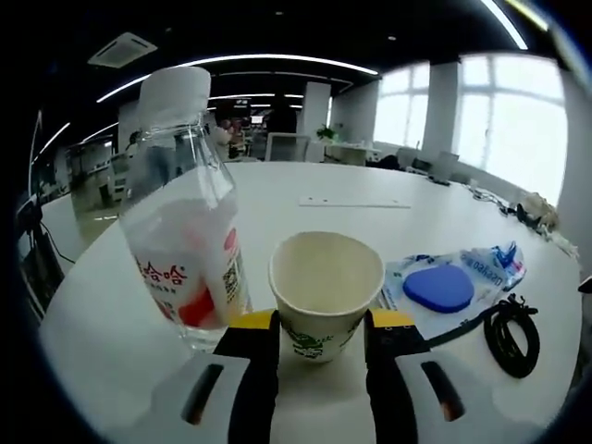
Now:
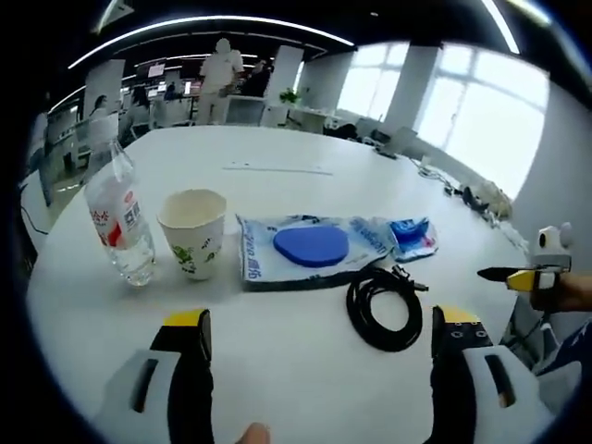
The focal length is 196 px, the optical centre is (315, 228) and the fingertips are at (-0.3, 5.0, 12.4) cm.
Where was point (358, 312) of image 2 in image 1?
[510, 347]
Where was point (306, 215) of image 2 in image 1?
[419, 254]
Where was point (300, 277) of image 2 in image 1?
[453, 325]
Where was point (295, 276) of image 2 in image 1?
[448, 325]
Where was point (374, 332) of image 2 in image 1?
[516, 361]
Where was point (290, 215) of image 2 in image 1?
[407, 256]
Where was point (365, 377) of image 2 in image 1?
out of view
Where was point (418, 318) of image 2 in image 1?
[536, 341]
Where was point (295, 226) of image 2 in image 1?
[415, 268]
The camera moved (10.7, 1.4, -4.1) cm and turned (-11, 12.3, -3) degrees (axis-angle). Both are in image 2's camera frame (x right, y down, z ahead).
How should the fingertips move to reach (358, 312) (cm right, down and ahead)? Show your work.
Same point in image 1: (510, 347)
Lens distortion: too large to triangulate
Depth: about 19.9 cm
Right of the camera: about 4.7 cm
Down from the camera: about 9.4 cm
Offset = (right, down, depth) - fingertips = (4.7, 9.4, 19.9) - (-0.3, 5.0, 12.4) = (5.0, 4.4, 7.5) cm
Between the fingers? no
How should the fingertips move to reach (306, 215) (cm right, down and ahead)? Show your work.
Same point in image 1: (419, 254)
Lens distortion: too large to triangulate
Depth: about 32.7 cm
Right of the camera = (x - centre x) * depth / focal length = (306 - 315) * 32.7 / 196 = -1.5 cm
Down from the camera = (y - centre y) * depth / focal length = (215 - 228) * 32.7 / 196 = -2.2 cm
Offset = (right, down, depth) - fingertips = (-1.5, -2.2, 32.7) - (-0.3, 5.0, 12.4) = (-1.2, -7.2, 20.3) cm
Between the fingers? no
